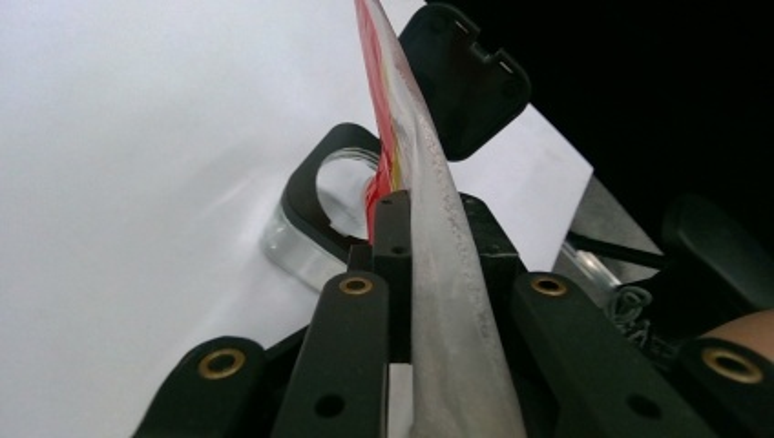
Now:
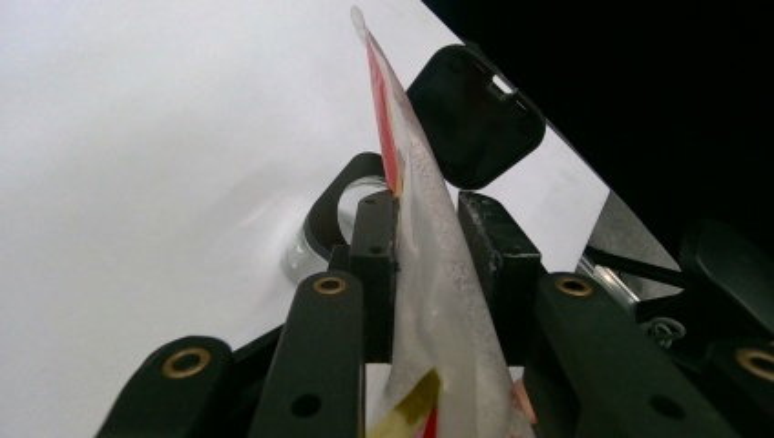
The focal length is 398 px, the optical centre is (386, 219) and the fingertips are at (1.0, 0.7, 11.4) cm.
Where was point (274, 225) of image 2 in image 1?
[252, 204]
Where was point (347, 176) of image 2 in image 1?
[326, 147]
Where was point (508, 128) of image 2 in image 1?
[491, 92]
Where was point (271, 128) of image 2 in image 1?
[245, 103]
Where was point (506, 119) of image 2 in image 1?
[490, 83]
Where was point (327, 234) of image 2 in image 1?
[306, 207]
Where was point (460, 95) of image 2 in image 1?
[442, 58]
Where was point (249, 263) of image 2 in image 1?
[226, 244]
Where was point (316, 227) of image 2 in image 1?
[296, 202]
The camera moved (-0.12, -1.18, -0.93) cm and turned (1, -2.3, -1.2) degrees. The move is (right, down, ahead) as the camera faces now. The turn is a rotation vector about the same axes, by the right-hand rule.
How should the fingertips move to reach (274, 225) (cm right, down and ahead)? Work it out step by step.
Match in image 1: (252, 204)
Lens distortion: small
Without the rotation = (252, 204) rotated by (-1, 2.3, 1.2) degrees = (270, 208)
Parallax in y = 208 − 225 = -17 px
Pixels from centre = 208 − 219 = -11 px
Depth = (focal length × move down − pixels from centre × move ahead) / parallax = (398 × (-1.18) − (-11) × (-0.93)) / (-17) = (-469.64 − 10.23) / (-17) = -479.87 / (-17) = 28.2 cm
Right of the camera = (x − centre x) × depth / focal length = (274 − 386) × 28.2 / 398 = -7.9 cm
Down from the camera = (y − centre y) × depth / focal length = (225 − 219) × 28.2 / 398 = 0.4 cm
Offset = (right, down, depth) − fingertips = (-7.9, 0.4, 28.2) − (1.0, 0.7, 11.4) = (-8.9, -0.3, 16.8) cm
Between the fingers? no
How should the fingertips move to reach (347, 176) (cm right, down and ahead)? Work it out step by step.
Match in image 1: (326, 147)
Lens distortion: small
Without the rotation = (326, 147) rotated by (-1, 2.3, 1.2) degrees = (344, 153)
Parallax in y = 153 − 176 = -23 px
Pixels from centre = 153 − 219 = -66 px
Depth = (focal length × move down − pixels from centre × move ahead) / parallax = (398 × (-1.18) − (-66) × (-0.93)) / (-23) = (-469.64 − 61.38) / (-23) = -531.02 / (-23) = 23.1 cm
Right of the camera = (x − centre x) × depth / focal length = (347 − 386) × 23.1 / 398 = -2.3 cm
Down from the camera = (y − centre y) × depth / focal length = (176 − 219) × 23.1 / 398 = -2.5 cm
Offset = (right, down, depth) − fingertips = (-2.3, -2.5, 23.1) − (1.0, 0.7, 11.4) = (-3.3, -3.2, 11.7) cm
Between the fingers? no
